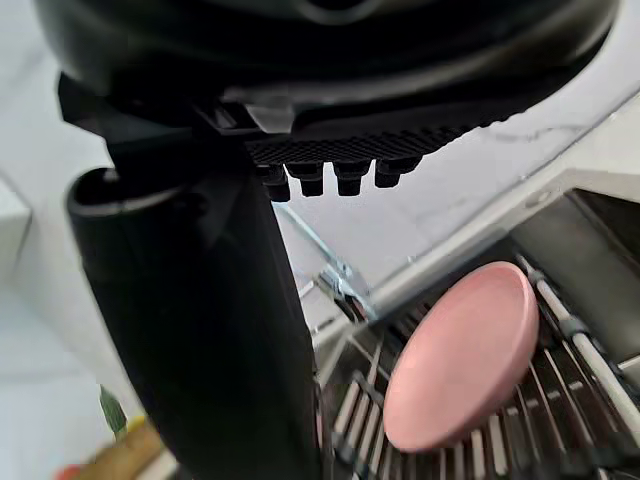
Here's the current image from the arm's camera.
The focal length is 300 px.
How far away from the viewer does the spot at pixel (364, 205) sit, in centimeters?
54.1
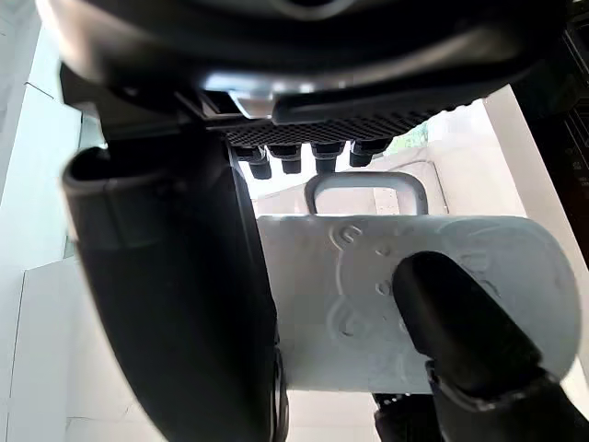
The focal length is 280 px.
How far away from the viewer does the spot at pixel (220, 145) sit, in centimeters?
6.1
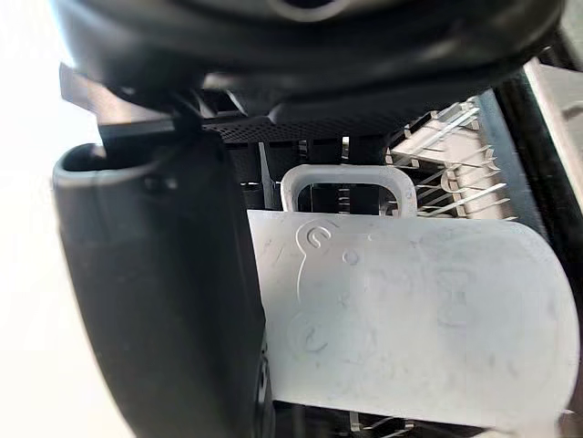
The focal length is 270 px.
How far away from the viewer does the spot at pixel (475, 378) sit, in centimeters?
7.5
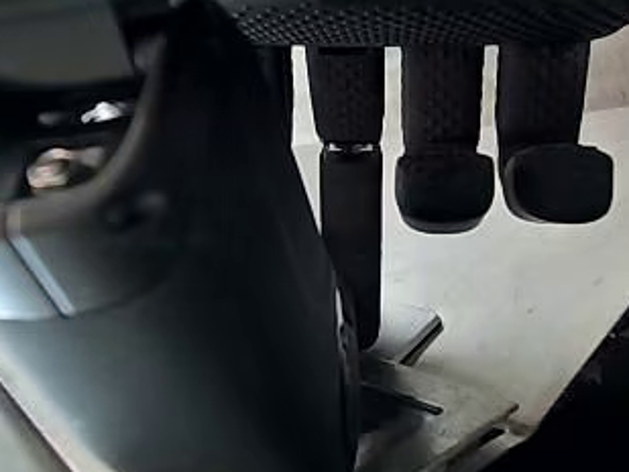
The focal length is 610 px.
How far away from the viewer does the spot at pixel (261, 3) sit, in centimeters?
7.3
